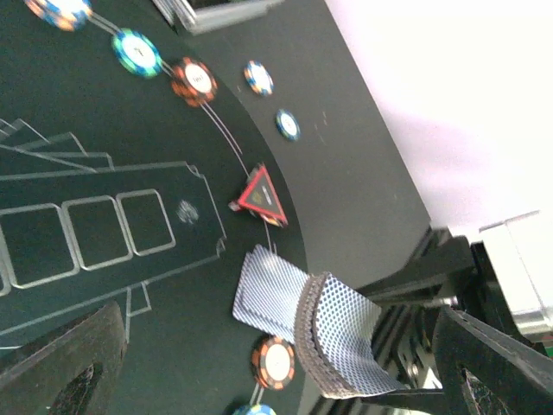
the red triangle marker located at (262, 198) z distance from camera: 34 cm
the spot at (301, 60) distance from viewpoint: 52 cm
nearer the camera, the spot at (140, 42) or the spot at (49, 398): the spot at (49, 398)
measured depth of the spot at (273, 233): 35 cm
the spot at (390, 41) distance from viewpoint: 67 cm
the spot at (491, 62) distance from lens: 59 cm
